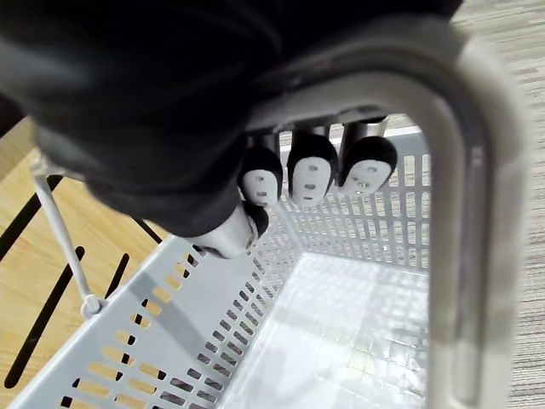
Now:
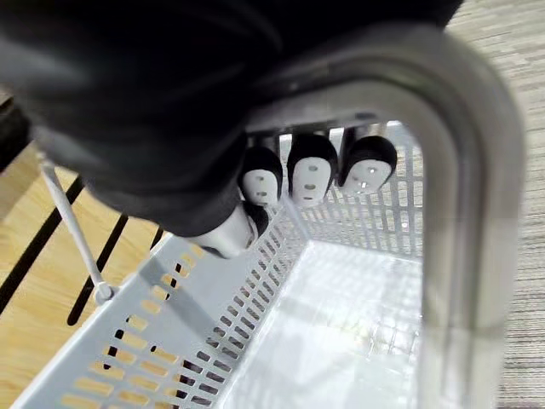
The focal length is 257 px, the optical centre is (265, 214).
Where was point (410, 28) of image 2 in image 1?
on the gripper
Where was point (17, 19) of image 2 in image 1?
on the gripper
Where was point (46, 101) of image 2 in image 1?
on the gripper
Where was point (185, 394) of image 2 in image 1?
out of view
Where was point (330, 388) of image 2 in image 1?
out of view
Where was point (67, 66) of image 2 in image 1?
on the gripper
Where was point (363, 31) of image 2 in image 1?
on the gripper
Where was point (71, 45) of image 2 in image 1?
on the gripper
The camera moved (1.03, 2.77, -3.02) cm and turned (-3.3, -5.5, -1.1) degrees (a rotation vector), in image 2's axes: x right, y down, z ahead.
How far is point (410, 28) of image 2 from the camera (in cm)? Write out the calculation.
Same point in image 1: it moves with the camera, so can't triangulate
Depth ≈ 4.5 cm
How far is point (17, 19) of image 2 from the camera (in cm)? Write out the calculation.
Same point in image 1: it moves with the camera, so can't triangulate
Depth ≈ 3.9 cm
